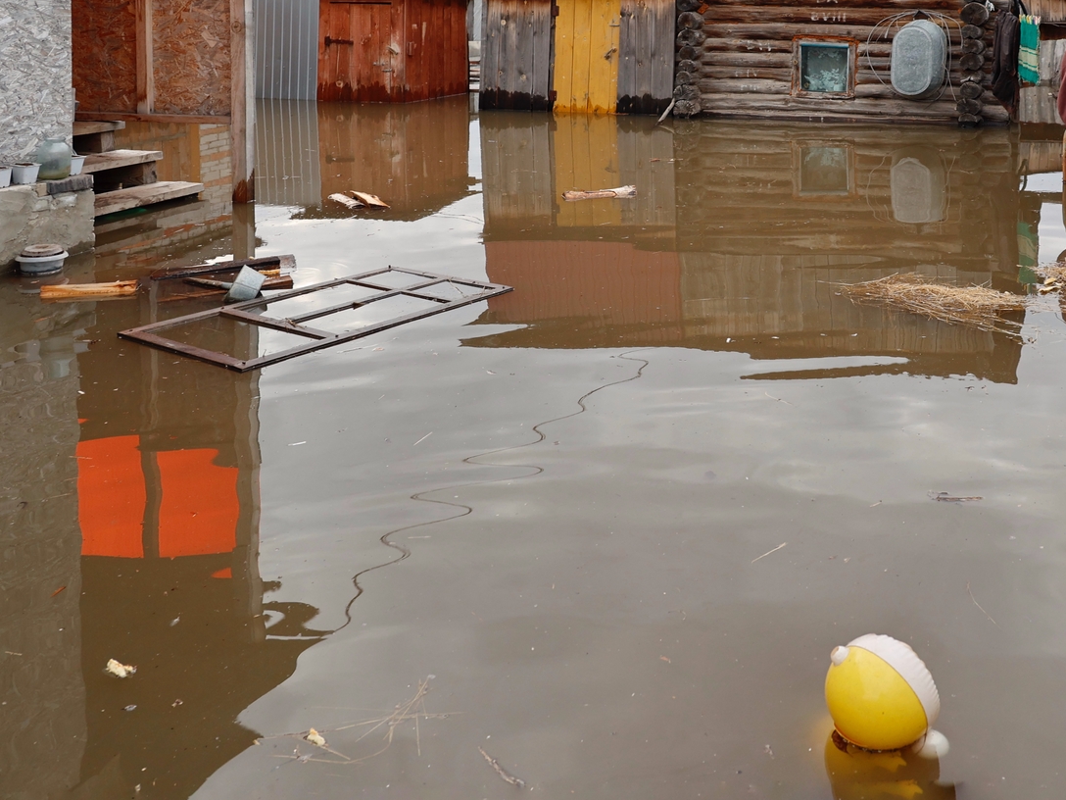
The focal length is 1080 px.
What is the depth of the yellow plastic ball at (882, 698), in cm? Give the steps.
Edge pixels: (882, 634), (882, 749)
Real size ≈ 27.2 cm
Apparent size = 749 - 634 = 115 px
Depth = focal length · real size / apparent size = 1080 · 27.2 / 115 = 255.4 cm
